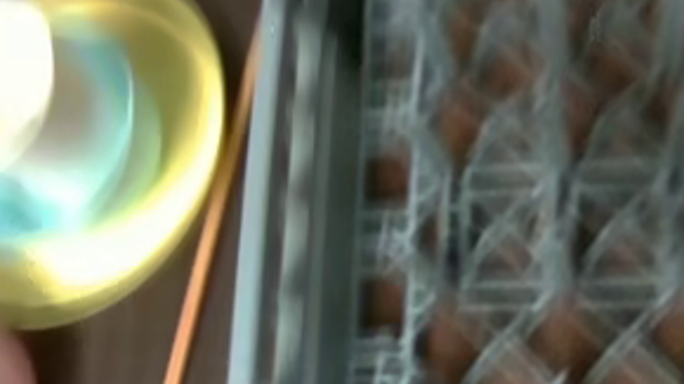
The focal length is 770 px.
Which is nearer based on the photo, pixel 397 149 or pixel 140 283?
pixel 397 149

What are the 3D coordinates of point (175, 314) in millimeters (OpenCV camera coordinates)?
(-81, 62, 401)

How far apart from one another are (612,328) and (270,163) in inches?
6.24

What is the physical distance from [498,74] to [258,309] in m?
0.171

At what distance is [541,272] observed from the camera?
333mm

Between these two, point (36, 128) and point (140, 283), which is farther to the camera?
point (140, 283)

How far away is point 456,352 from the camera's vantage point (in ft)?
1.108

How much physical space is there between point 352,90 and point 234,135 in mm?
75

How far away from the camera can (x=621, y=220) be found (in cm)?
32.7

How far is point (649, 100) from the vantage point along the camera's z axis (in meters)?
0.341

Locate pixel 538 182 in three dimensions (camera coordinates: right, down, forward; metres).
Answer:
(0.091, -0.005, 0.347)

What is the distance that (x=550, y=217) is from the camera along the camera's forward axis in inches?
13.36

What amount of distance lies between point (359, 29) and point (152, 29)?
124 millimetres

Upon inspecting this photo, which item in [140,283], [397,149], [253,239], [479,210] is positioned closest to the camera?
[253,239]

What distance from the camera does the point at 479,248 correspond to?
0.346 meters

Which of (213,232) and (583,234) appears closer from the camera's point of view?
(583,234)

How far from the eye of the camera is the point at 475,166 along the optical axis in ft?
1.178

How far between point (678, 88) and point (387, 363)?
0.608 ft

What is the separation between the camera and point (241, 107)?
0.425 meters

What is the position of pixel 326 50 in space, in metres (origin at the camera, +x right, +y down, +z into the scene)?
(-0.005, -0.063, 0.355)

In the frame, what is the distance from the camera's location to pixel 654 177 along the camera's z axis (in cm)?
32.8

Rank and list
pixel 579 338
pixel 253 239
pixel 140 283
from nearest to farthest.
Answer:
pixel 253 239 → pixel 579 338 → pixel 140 283

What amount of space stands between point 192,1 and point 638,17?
0.247m
